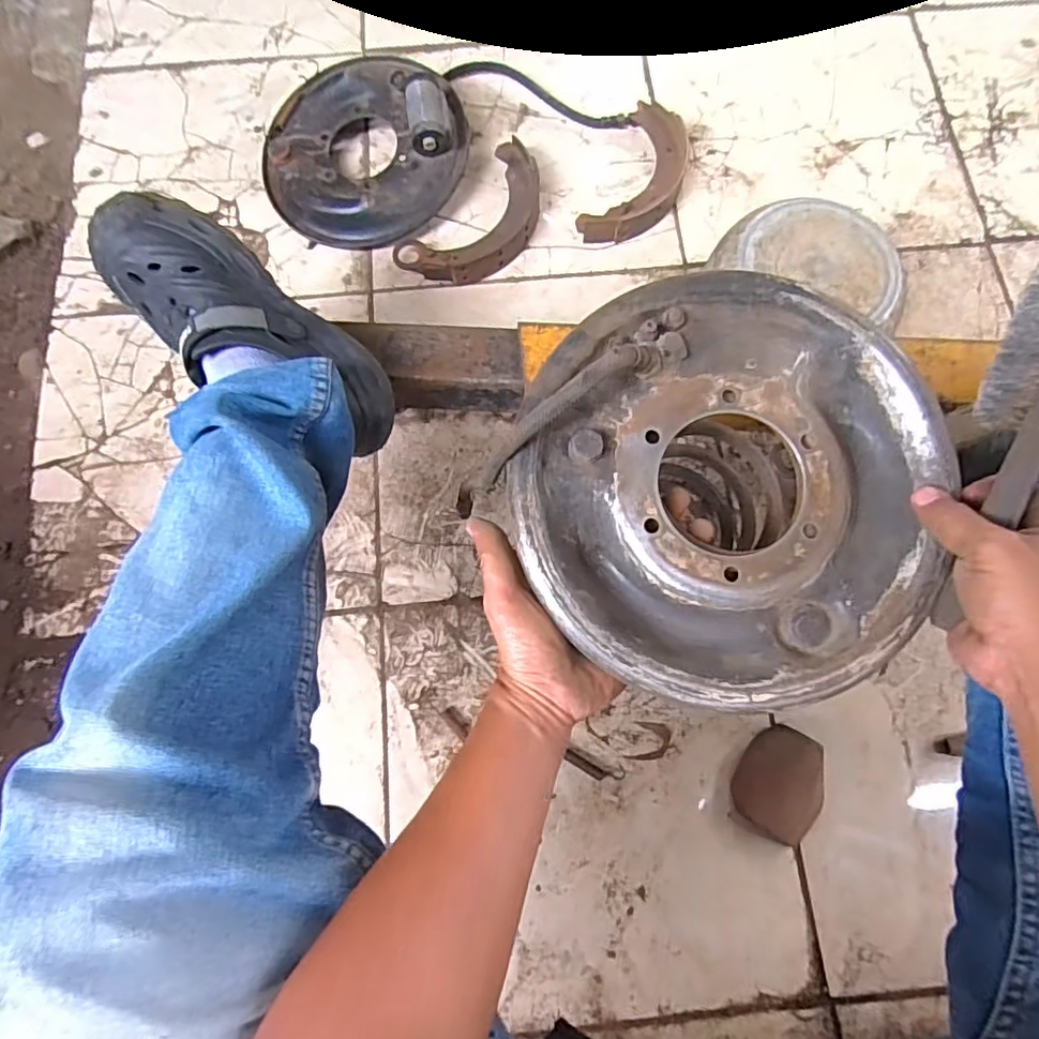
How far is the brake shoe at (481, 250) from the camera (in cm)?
77.8
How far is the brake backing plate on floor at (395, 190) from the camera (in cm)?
77.6
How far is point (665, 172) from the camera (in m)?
0.777
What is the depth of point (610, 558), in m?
0.332
